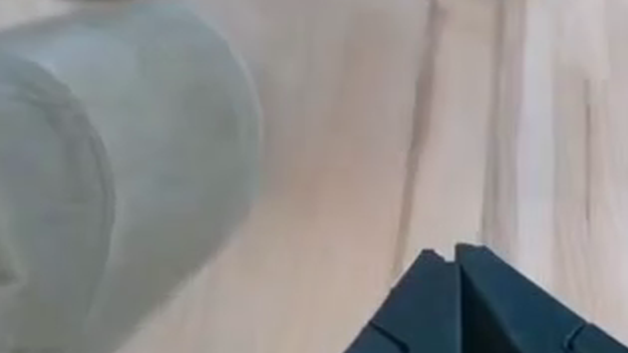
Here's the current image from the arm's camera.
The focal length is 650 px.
[INFO] the surface at (417,238) camera distance: 33.0 cm
[INFO] the surface at (491,150) observed depth: 36.8 cm
[INFO] camera range to the surface at (319,10): 37.3 cm
[INFO] the surface at (116,64) depth estimate: 26.9 cm
[INFO] the surface at (349,288) observed depth: 30.9 cm
